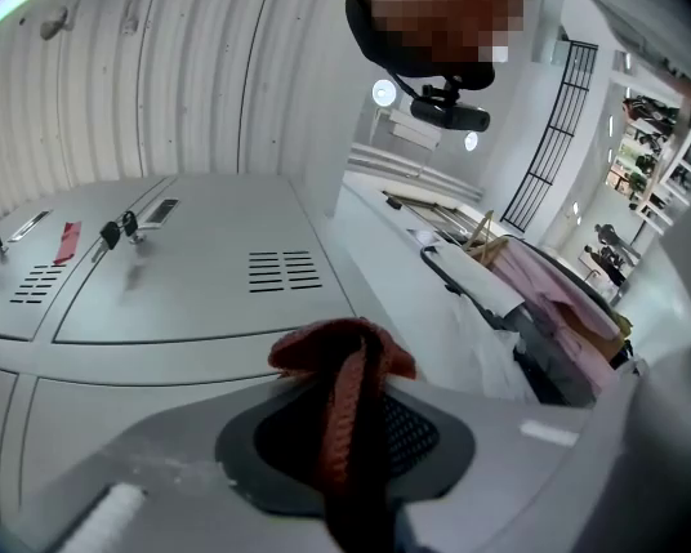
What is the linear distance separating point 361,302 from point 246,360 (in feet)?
0.344

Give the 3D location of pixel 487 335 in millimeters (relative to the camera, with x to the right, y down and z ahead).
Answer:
(414, 172, 491)

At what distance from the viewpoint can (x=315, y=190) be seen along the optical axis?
4.750 ft

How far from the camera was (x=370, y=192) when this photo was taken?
2469 mm

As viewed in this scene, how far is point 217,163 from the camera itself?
1.137 meters

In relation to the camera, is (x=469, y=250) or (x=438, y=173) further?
(x=438, y=173)

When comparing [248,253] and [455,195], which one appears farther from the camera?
[455,195]

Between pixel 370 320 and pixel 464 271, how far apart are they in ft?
2.351

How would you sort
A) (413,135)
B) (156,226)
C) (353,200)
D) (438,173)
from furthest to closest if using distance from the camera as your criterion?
(438,173) > (413,135) > (353,200) > (156,226)

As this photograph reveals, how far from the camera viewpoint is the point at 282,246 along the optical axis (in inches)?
8.21

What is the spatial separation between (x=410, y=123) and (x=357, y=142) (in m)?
1.611

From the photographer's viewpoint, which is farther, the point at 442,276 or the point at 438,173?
the point at 438,173

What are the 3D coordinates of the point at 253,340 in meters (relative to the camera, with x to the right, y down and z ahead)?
(-0.061, 0.043, 0.118)

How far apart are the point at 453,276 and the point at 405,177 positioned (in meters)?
4.527

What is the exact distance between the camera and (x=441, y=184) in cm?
493.9

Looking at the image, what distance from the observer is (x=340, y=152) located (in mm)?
1228

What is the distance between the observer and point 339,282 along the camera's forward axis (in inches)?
7.36

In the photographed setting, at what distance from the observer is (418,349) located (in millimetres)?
698

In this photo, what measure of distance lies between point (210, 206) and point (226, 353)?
23.4 centimetres

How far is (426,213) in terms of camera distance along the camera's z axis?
4.304 metres

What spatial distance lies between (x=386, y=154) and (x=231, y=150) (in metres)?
3.605

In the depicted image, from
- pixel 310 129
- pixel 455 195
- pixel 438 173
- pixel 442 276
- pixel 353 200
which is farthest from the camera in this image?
pixel 455 195

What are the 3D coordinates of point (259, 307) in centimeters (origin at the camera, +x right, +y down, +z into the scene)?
(-6.5, 2.4, 14.0)
